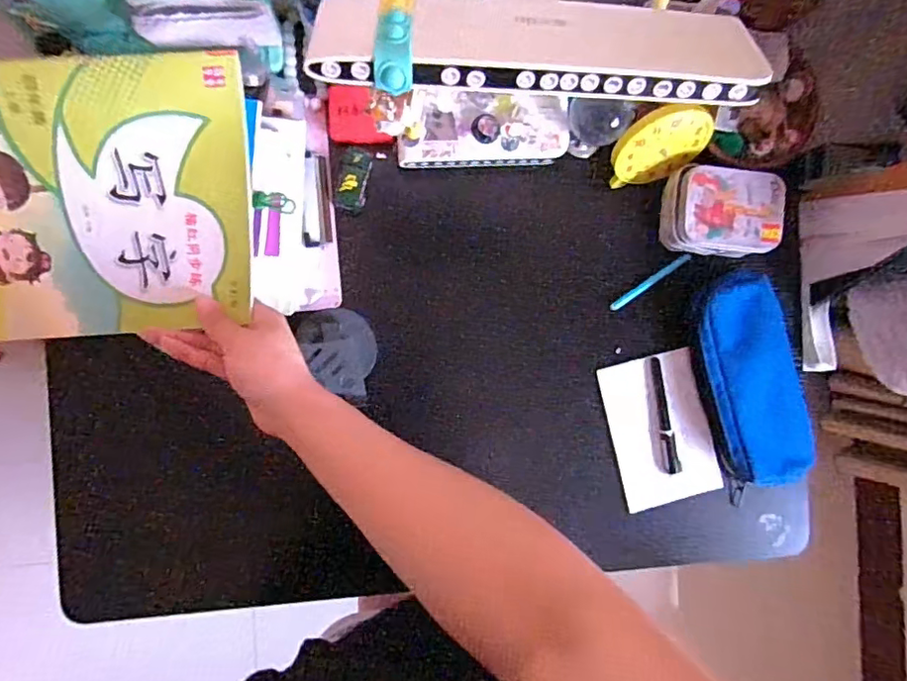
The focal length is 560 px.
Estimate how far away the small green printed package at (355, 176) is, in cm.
55.6
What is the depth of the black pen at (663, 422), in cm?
60.6
